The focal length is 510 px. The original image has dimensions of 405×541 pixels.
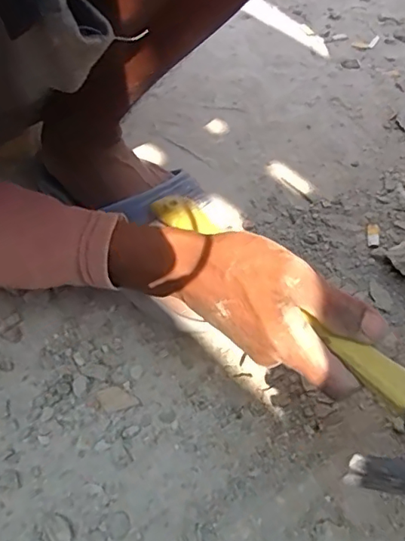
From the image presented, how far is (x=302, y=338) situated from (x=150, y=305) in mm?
177

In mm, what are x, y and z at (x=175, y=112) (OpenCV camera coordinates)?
(-32, -189, 607)

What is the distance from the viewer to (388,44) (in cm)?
71.2

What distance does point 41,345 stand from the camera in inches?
16.87

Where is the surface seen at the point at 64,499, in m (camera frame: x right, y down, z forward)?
(-0.091, 0.153, 0.363)

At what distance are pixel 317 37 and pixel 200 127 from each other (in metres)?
0.265

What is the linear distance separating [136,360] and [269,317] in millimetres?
161

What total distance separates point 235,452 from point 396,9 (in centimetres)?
74.2

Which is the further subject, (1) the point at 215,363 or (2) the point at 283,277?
(1) the point at 215,363

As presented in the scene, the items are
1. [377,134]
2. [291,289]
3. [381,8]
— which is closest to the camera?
[291,289]

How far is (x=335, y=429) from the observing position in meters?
0.396

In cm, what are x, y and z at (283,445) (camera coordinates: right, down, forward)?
(6.1, 12.9, 38.8)

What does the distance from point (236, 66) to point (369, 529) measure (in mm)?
544

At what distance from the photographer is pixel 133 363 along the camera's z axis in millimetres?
423

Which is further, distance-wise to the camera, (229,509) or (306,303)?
(229,509)

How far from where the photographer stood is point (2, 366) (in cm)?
41.9

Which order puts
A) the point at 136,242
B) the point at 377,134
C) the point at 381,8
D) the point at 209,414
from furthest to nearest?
the point at 381,8, the point at 377,134, the point at 209,414, the point at 136,242

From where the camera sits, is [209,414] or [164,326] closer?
[209,414]

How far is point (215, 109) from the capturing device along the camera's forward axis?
2.029 feet

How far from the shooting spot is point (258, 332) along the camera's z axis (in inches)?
12.06

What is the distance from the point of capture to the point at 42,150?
20.06 inches

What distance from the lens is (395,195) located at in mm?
542

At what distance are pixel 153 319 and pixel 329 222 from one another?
207mm
